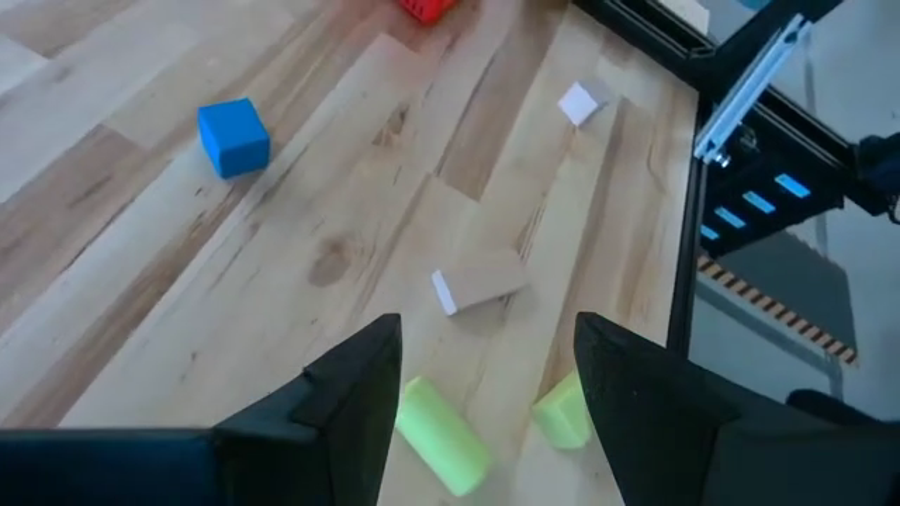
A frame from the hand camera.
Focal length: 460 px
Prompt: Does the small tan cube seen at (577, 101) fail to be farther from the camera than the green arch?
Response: No

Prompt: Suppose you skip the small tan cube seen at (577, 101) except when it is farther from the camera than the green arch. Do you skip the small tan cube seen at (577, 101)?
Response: No

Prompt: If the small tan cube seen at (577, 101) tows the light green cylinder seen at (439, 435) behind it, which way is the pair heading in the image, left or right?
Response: Right

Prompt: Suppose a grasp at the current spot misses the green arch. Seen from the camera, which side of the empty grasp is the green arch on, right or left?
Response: Right

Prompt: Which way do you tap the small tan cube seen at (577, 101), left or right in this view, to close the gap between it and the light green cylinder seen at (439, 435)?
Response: Left

